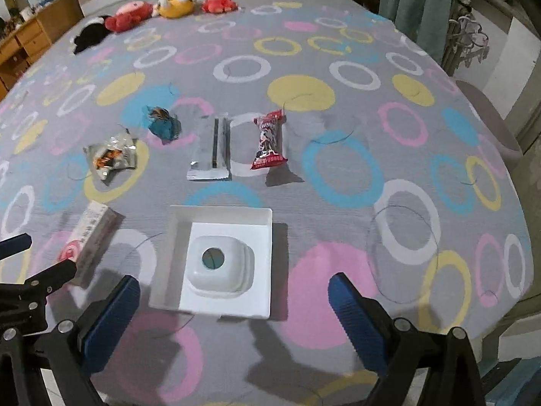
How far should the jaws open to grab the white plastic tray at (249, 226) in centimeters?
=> 11.2 cm
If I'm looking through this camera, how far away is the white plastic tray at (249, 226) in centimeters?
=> 23.6 cm
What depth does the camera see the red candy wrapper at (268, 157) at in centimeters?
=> 23.3 cm
